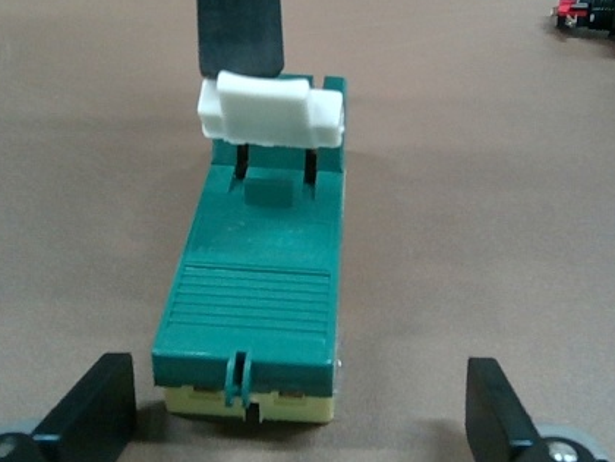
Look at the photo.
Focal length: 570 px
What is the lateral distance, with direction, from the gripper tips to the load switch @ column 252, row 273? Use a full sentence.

With respect to the gripper tips, the lateral displacement of the load switch @ column 252, row 273 is 1.2 cm to the left.

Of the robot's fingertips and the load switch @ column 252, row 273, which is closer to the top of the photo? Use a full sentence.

The load switch @ column 252, row 273 is closer to the top edge than the robot's fingertips.

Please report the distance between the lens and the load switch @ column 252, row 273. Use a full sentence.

The camera depth at the load switch @ column 252, row 273 is 15.0 cm.

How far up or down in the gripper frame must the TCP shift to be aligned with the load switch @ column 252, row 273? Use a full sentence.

For the arm to point straight at the load switch @ column 252, row 273, its up/down shift in the gripper's own frame is 3.7 cm up.

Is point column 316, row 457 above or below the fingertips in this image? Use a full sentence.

Point column 316, row 457 appears below the fingertips in the image.

